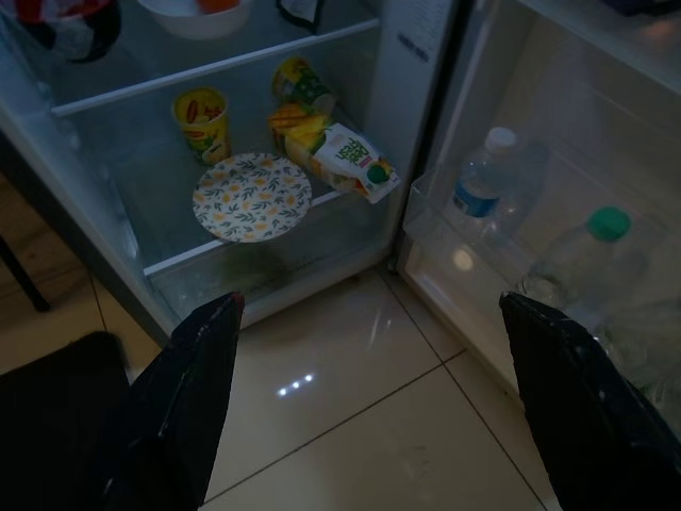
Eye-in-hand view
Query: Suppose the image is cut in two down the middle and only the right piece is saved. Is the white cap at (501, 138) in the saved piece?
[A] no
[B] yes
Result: [B]
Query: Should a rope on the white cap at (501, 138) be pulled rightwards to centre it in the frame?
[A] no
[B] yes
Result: [A]
